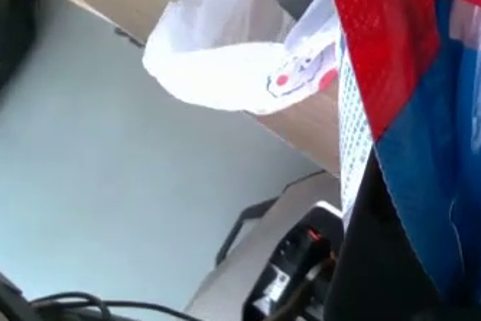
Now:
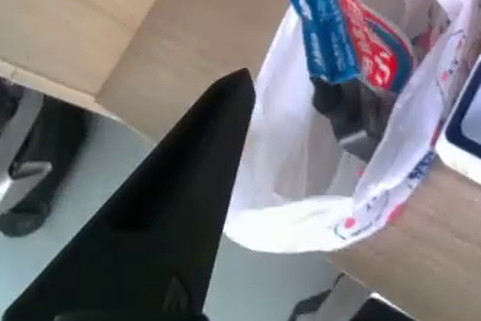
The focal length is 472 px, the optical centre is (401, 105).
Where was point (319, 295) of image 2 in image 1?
[267, 202]
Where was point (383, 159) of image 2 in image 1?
[317, 15]
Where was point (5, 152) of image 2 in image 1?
out of view
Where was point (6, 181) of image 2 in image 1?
out of view
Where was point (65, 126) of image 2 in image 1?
[13, 24]
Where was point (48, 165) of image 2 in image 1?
out of view
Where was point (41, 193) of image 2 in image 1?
out of view
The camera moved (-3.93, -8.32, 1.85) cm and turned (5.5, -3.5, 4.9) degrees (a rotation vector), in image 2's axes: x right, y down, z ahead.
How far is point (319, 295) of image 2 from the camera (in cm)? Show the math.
In image 1: (267, 202)
Lens distortion: small
Corrected for the turn = (267, 202) rotated by (-5.5, 3.5, -4.9) degrees = (305, 259)
Parallax in y = 259 - 295 = -36 px
Pixels from centre = 259 - 105 = 154 px
Depth = (focal length * move down - pixels from centre * move ahead) / parallax = (472 * (-8.32) - 154 * 1.85) / (-36) = (-3927.04 - 284.9) / (-36) = -4211.94 / (-36) = 117.0 cm
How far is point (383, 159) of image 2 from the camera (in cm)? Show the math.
In image 1: (317, 15)
Lens distortion: small
Corrected for the turn = (317, 15) rotated by (-5.5, 3.5, -4.9) degrees = (342, 68)
Parallax in y = 68 - 159 = -91 px
Pixels from centre = 68 - 105 = -37 px
Depth = (focal length * move down - pixels from centre * move ahead) / parallax = (472 * (-8.32) - (-37) * 1.85) / (-91) = (-3927.04 - (-68.45)) / (-91) = -3858.59 / (-91) = 42.4 cm
